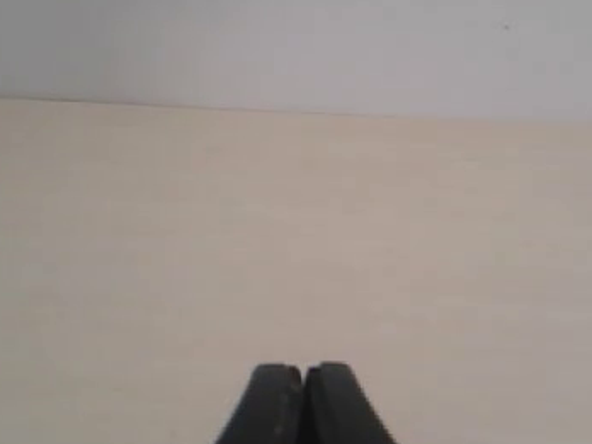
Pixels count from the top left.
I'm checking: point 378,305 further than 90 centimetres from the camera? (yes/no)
No.
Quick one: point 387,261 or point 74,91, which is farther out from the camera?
Point 74,91.
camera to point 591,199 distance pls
57.7 centimetres.
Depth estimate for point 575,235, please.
53.8 centimetres.
